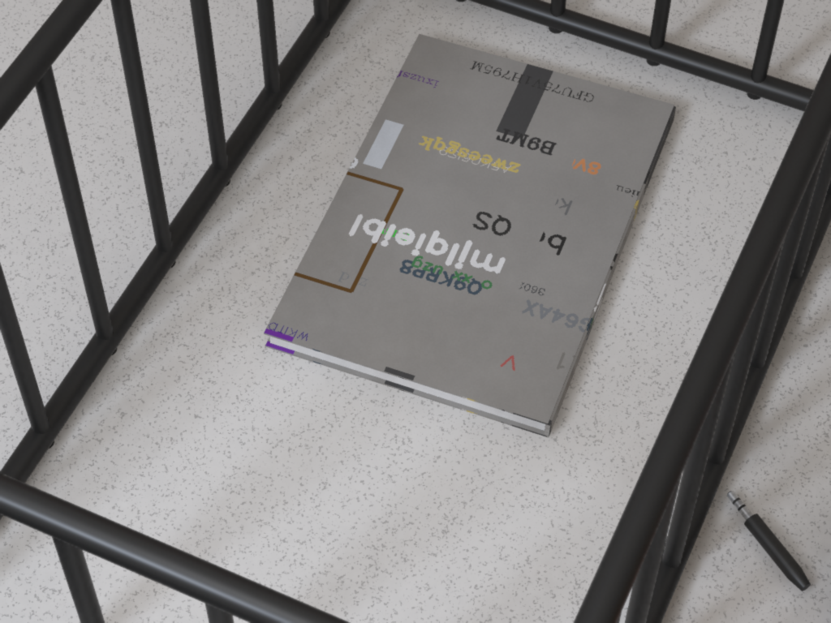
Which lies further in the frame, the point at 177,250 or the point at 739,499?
the point at 177,250

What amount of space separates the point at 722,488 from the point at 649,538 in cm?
22.4

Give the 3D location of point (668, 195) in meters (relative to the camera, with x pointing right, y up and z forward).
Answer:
(0.113, 0.052, 0.814)

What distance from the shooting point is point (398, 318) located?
763 mm

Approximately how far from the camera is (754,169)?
823 millimetres

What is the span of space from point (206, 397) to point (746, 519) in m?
0.223

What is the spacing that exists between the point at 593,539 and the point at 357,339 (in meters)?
0.129

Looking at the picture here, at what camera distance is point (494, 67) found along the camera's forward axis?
84.5 cm

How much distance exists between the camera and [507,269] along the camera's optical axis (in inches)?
30.60

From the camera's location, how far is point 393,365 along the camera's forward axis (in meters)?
0.749

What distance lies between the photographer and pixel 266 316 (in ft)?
2.544

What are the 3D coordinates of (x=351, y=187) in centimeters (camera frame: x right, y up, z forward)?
(-2.8, 5.4, 80.3)

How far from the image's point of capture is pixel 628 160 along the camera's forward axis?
813 millimetres

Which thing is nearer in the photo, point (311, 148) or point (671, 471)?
point (671, 471)

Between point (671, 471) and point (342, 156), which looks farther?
point (342, 156)

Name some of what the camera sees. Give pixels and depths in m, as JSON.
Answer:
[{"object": "book", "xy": [475, 234], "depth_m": 0.788}]

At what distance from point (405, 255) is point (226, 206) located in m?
0.087

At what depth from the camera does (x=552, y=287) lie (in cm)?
77.2
